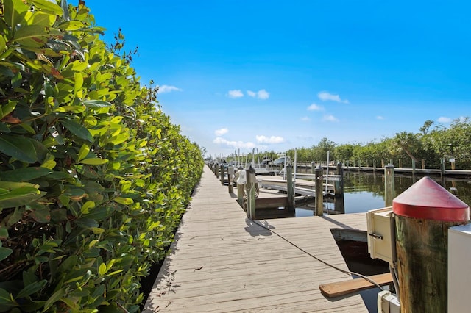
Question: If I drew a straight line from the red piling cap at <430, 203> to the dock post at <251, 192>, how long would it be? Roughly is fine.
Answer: Estimated: 138 in.

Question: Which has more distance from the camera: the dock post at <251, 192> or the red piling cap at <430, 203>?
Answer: That's the dock post.

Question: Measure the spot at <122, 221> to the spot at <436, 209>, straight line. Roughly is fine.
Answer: Just about 56 in.

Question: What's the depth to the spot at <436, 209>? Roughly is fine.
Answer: The depth is 44 in.

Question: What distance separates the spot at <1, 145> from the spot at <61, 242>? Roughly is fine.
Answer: Close to 16 in.

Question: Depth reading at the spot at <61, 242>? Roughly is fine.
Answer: It's roughly 40 in from the lens.

